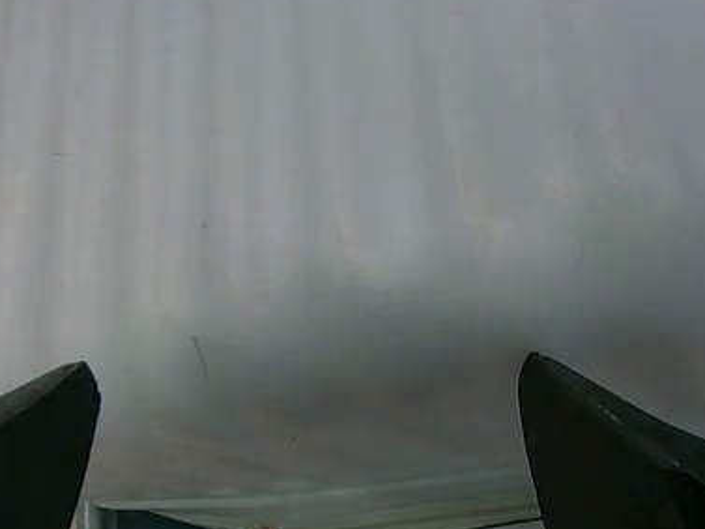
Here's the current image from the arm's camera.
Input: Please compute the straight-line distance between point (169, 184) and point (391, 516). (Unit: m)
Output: 0.129 metres
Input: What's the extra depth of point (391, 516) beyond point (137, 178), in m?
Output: 0.033 metres
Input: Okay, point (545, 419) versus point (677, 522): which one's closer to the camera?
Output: point (677, 522)
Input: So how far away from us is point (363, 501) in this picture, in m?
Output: 0.236 metres
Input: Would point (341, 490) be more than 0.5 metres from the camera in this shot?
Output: no
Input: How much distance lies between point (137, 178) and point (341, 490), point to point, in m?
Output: 0.114 metres
